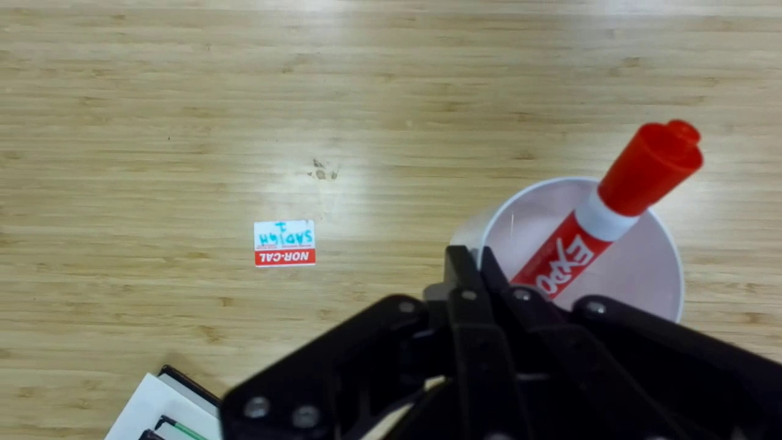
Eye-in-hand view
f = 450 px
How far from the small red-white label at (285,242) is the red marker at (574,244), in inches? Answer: 10.6
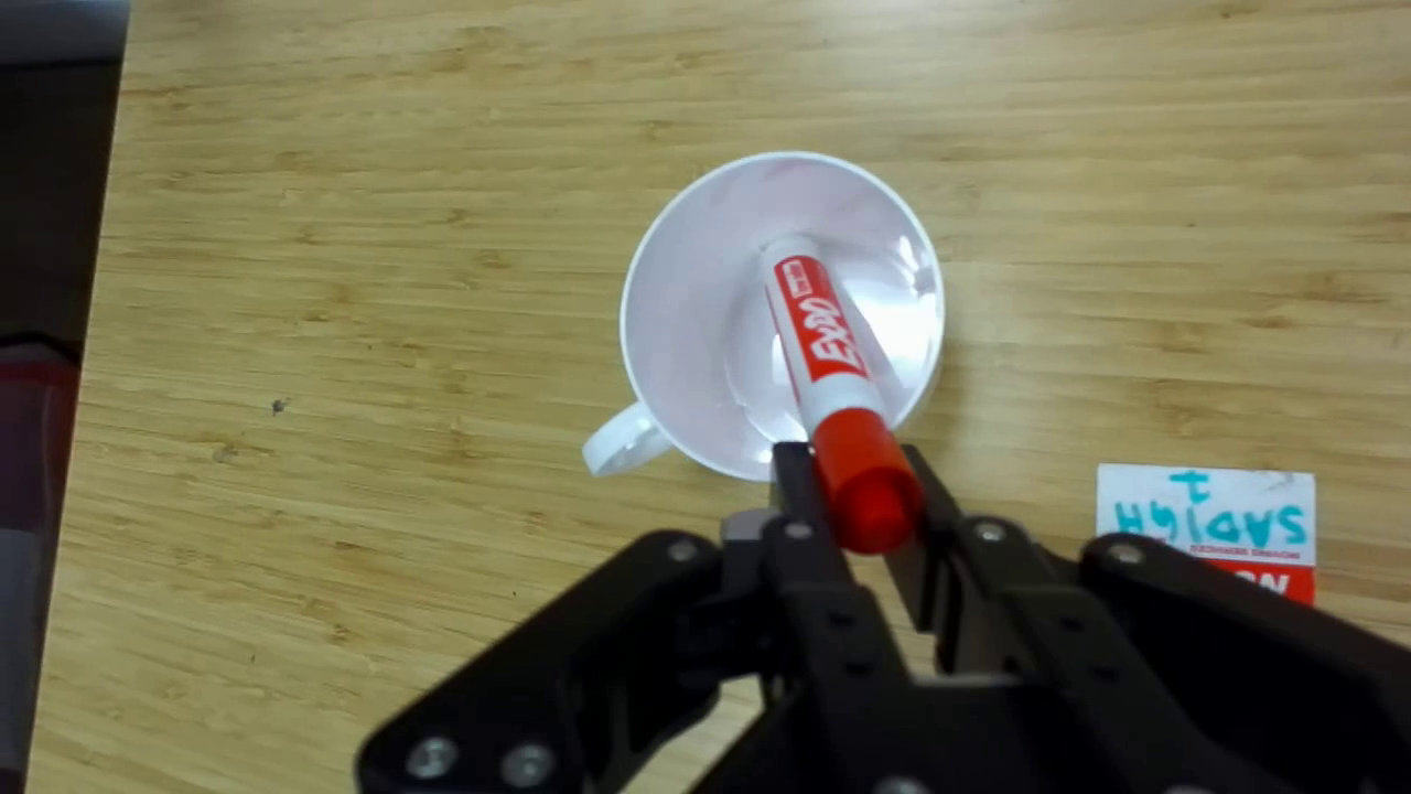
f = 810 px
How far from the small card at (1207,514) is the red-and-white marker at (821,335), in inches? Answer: 5.0
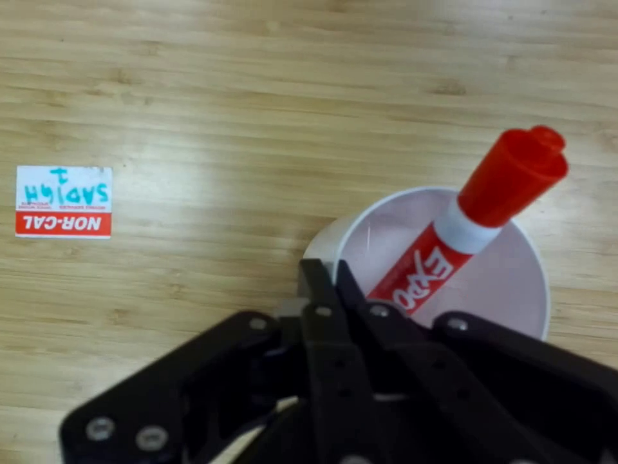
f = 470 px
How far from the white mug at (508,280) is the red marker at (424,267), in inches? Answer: 2.1
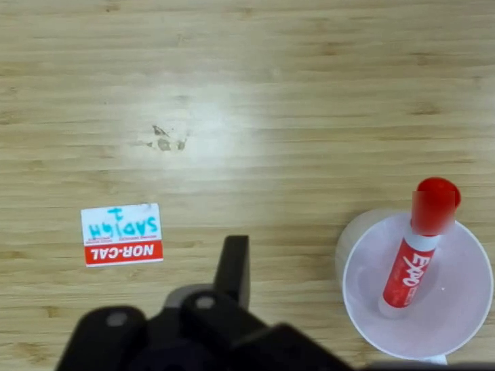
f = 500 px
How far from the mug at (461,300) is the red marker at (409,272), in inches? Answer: 1.4
